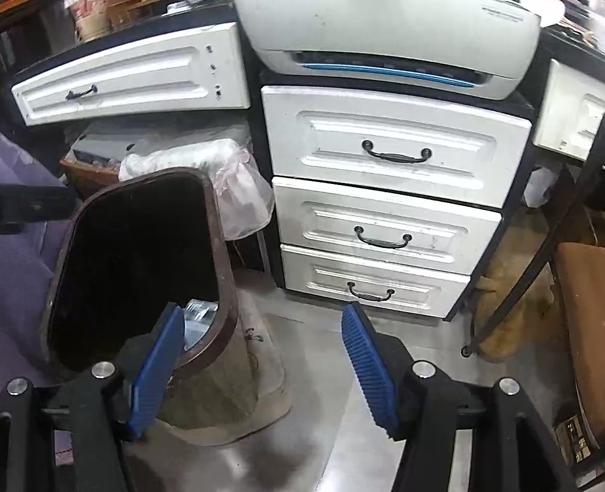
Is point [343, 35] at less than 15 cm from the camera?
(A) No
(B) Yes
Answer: (A) No
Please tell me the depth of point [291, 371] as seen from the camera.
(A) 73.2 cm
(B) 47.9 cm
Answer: (A) 73.2 cm
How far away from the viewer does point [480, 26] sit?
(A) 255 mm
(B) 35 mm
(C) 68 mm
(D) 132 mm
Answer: (A) 255 mm
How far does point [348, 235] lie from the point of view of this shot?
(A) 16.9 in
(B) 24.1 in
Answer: (B) 24.1 in
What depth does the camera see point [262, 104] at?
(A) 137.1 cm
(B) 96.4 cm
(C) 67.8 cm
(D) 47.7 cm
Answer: (D) 47.7 cm
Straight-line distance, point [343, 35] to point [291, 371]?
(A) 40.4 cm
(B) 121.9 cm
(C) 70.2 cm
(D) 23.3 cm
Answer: (C) 70.2 cm
